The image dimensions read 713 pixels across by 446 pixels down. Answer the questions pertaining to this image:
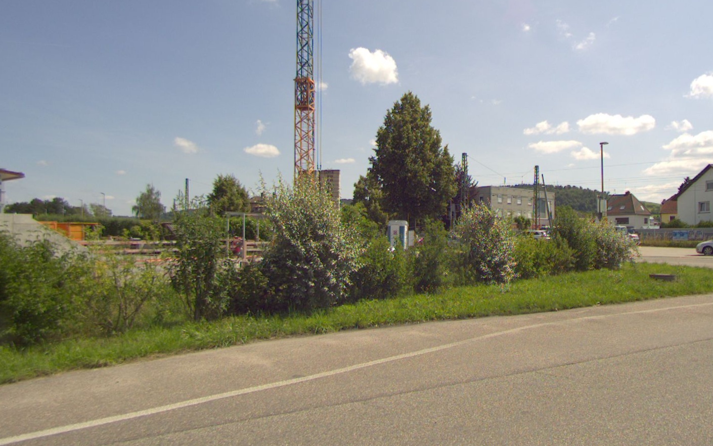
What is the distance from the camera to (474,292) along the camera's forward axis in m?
12.6

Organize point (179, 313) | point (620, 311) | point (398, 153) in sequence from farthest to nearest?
point (398, 153)
point (179, 313)
point (620, 311)

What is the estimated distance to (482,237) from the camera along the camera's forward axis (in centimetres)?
1562

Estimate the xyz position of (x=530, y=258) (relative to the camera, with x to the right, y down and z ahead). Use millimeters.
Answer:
(6230, 1217, 17296)

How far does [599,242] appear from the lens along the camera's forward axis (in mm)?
21364

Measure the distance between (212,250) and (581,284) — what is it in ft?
30.0

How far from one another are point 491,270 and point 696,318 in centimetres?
690

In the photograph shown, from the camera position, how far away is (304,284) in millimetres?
10295

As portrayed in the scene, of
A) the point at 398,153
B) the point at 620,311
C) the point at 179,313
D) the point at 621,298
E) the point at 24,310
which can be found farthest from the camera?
the point at 398,153

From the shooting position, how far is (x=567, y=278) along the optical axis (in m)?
15.6

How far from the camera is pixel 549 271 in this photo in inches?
722

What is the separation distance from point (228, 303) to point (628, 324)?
24.0 feet

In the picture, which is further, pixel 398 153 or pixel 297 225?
pixel 398 153

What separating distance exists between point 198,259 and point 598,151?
2356 centimetres

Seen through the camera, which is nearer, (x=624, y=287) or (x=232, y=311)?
(x=232, y=311)

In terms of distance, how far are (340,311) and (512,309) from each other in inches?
150

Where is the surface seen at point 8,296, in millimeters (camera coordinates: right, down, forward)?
(-4612, 936, 7123)

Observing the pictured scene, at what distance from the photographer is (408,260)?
12.9 meters

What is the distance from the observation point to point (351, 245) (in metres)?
10.6

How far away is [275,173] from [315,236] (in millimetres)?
1500

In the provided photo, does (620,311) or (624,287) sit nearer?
(620,311)

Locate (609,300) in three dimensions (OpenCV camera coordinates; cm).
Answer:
(627, 184, 1180)

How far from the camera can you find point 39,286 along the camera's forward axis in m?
7.50
